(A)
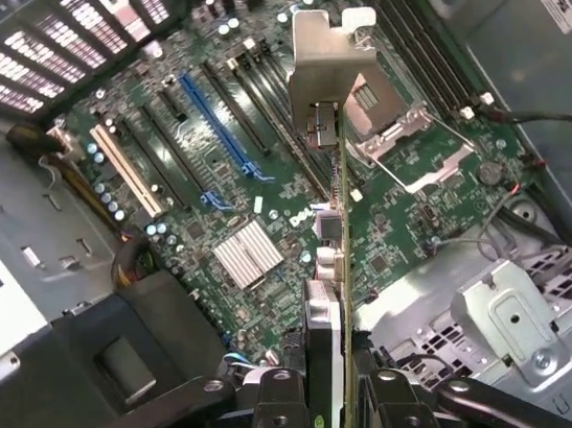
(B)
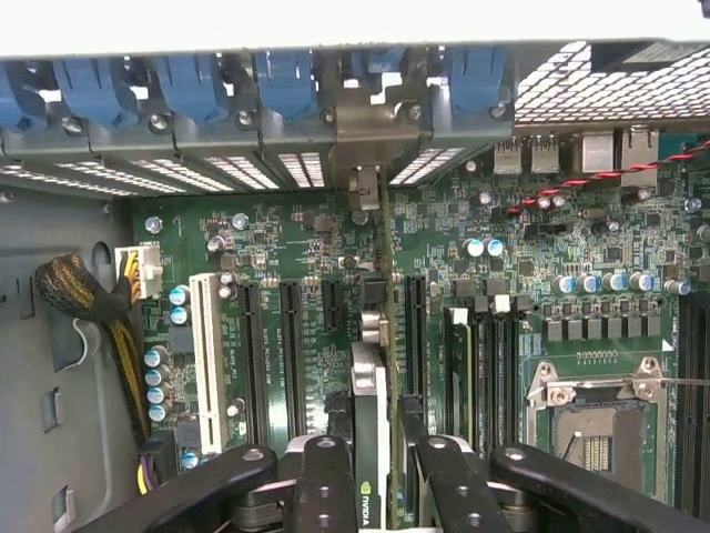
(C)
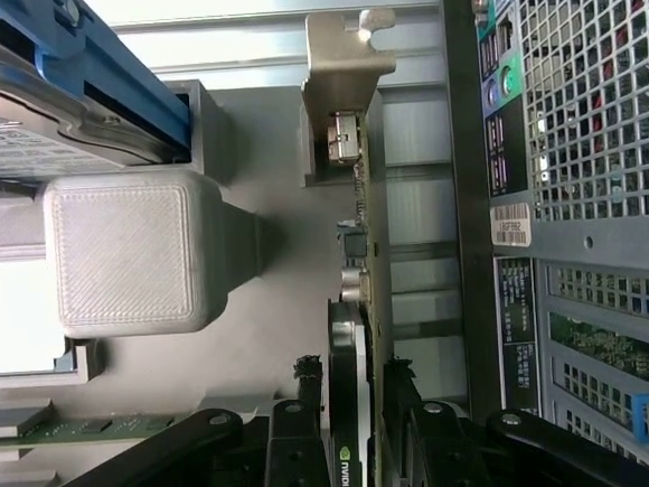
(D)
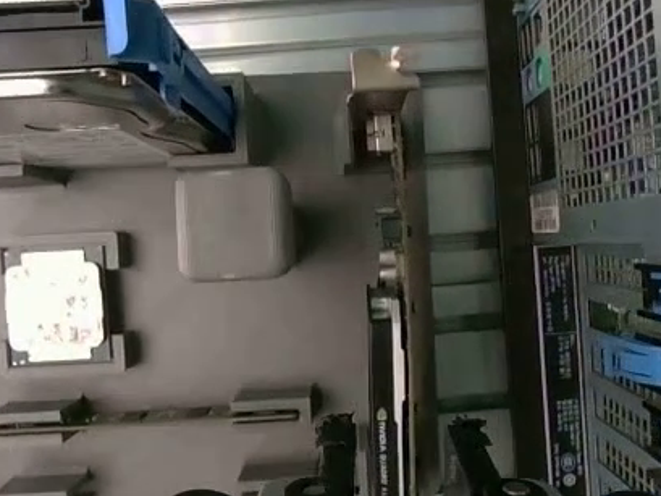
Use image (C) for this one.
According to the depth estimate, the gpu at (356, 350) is 13.9 cm from the camera.
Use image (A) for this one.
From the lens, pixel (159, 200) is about 34.7 cm away.
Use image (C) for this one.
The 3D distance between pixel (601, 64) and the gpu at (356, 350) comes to 10.8 cm.
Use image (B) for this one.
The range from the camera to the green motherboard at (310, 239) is 21.5 cm.
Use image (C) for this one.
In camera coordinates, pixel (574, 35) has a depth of 13.0 cm.
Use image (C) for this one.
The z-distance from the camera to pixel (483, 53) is 19.5 cm.
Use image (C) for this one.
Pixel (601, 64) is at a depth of 11.9 cm.
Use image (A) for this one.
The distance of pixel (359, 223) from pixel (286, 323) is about 10.5 cm.
